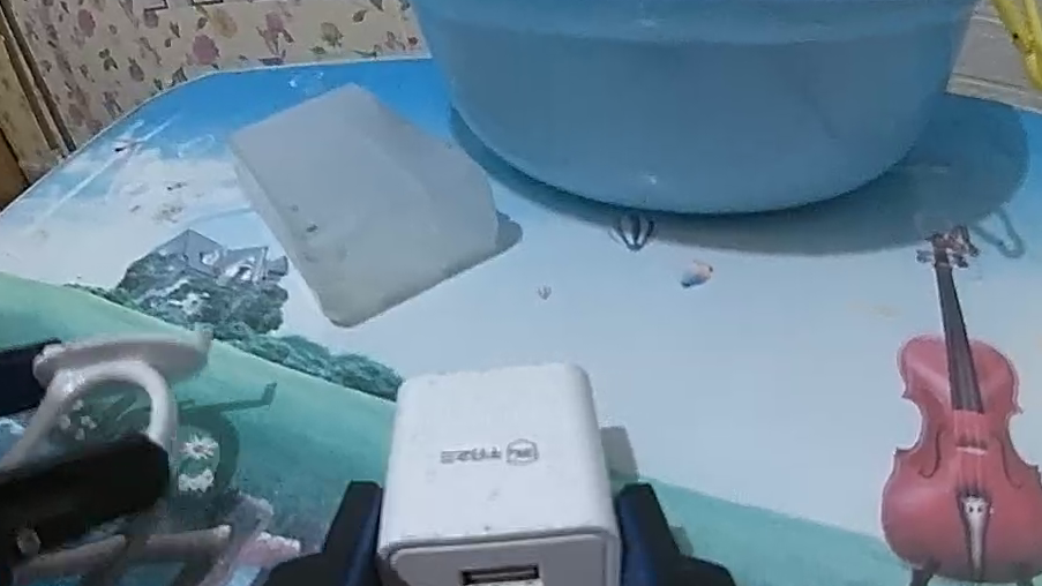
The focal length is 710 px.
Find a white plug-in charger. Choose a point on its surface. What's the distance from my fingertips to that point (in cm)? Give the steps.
Where the fingertips would meet: pixel (507, 509), depth: about 12.9 cm
White plug-in charger: pixel (499, 524), depth: about 10.4 cm
Ahead = object depth - fingertip depth = 10.4 - 12.9 = -2.5 cm
Right of the fingertips: about -0.1 cm
Down from the fingertips: about -0.5 cm
Total distance = sqrt(ahead^2 + right^2 + down^2) = sqrt((-2.5)^2 + (-0.1)^2 + (-0.5)^2) = 2.6 cm
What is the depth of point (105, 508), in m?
0.13
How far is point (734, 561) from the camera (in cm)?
13.4
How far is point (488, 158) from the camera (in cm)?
27.2
